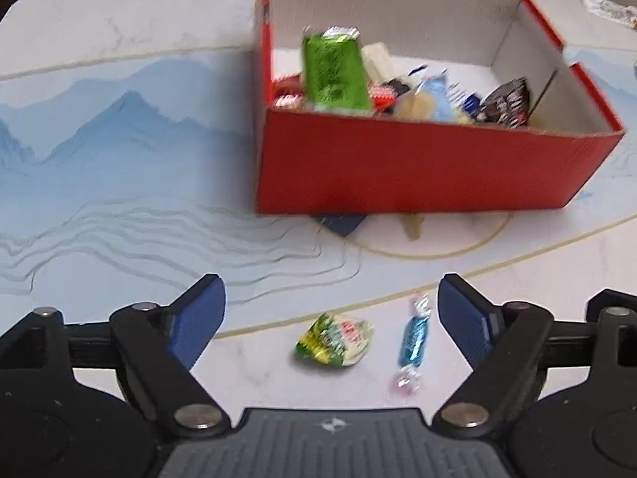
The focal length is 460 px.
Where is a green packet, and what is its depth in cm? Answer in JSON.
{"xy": [335, 340], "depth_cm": 26.2}
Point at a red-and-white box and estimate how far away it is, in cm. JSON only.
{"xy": [318, 162], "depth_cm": 28.4}
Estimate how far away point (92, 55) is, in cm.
40.7
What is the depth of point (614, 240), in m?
0.376
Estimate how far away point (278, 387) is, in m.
0.252
